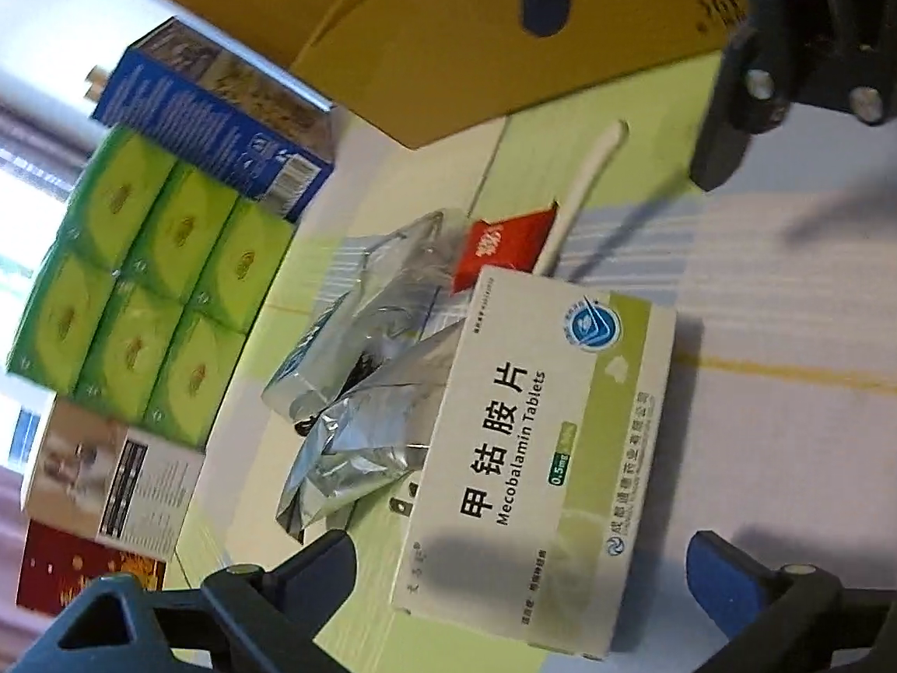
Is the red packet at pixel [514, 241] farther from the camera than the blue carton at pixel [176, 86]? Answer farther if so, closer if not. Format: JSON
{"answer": "closer"}

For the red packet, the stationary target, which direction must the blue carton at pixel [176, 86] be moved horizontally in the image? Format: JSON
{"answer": "right"}

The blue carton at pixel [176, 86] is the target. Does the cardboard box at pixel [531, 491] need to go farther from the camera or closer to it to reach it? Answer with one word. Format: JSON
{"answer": "farther"}

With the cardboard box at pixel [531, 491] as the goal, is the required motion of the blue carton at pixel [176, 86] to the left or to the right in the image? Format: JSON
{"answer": "right"}

